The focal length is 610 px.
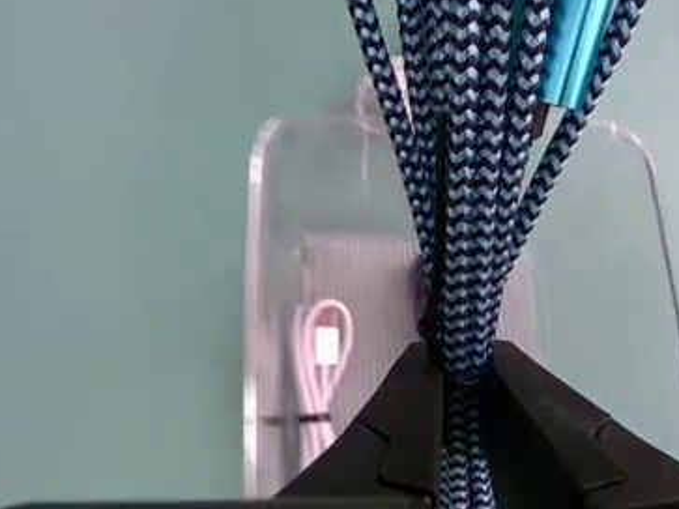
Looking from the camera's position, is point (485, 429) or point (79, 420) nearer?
point (485, 429)

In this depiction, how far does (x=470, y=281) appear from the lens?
0.086 metres

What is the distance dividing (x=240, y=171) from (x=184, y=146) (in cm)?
2.9

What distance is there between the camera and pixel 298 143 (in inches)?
12.49

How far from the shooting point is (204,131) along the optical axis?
12.38 inches

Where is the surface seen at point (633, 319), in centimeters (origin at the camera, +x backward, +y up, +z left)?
(-30.6, -3.4, -15.6)

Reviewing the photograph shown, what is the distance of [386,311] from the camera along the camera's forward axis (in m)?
0.298

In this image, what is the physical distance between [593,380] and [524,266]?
0.068 metres

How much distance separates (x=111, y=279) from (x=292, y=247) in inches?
3.27

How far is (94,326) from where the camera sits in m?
0.285

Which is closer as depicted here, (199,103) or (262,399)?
(262,399)

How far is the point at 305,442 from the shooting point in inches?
10.50

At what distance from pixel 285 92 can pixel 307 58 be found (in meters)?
0.024

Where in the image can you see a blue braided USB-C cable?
(464, 146)

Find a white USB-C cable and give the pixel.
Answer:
(318, 345)

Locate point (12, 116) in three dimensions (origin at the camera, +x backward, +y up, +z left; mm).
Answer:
(-307, 65, 153)

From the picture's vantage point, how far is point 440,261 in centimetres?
8.7

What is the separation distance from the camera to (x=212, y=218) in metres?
0.303

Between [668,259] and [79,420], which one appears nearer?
[79,420]
